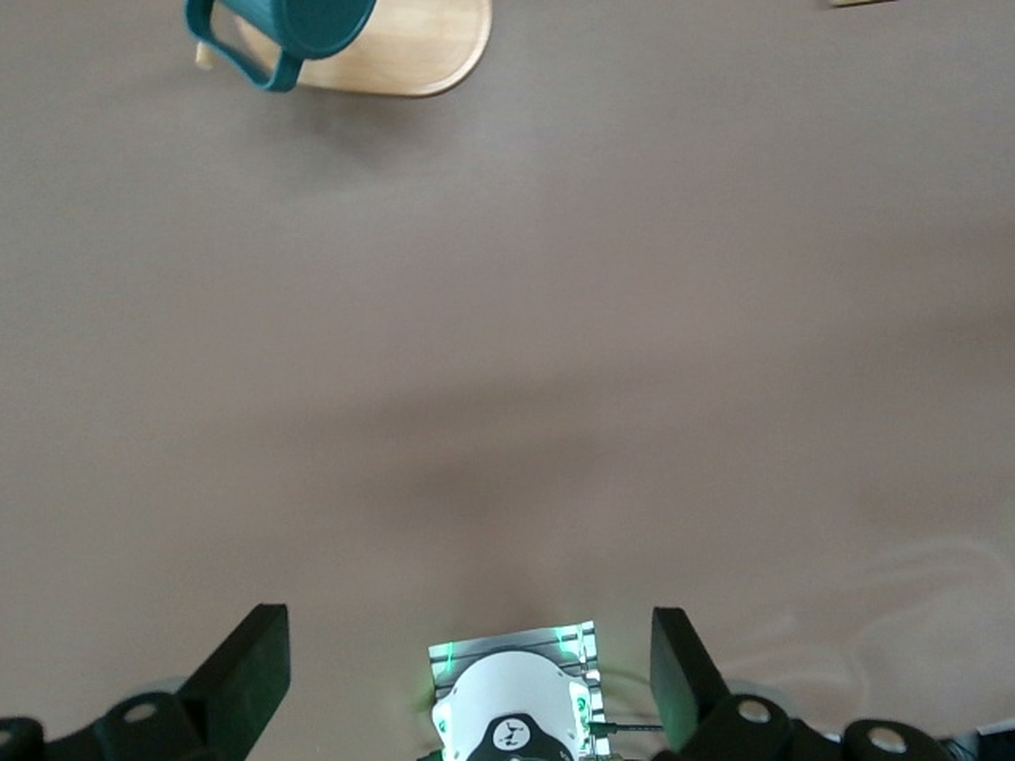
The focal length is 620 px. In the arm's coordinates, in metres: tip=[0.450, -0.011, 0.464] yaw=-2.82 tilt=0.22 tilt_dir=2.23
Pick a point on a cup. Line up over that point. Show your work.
Cup: pixel (294, 24)
Spot straight below the gripper: (466, 314)
Error right in the image ≈ -0.081 m
Error up in the image ≈ 0.199 m
Image right, in the arm's axes = (cos(yaw), sin(yaw)) = (cos(-2.82), sin(-2.82)) = (-0.949, -0.316)
Image up, in the arm's axes = (-sin(yaw), cos(yaw)) = (0.316, -0.949)
Move = error right × image right + error up × image up = -0.081 × (-0.949, -0.316) + 0.199 × (0.316, -0.949) = (0.140, -0.163) m
Target = tip + move = (0.450, -0.011) + (0.140, -0.163) = (0.590, -0.174) m
Distance to move = √(0.140² + (-0.163)²) = 0.215 m
Lined up before the move (within 0.02 m)? 0.215 ≥ 0.02, so no
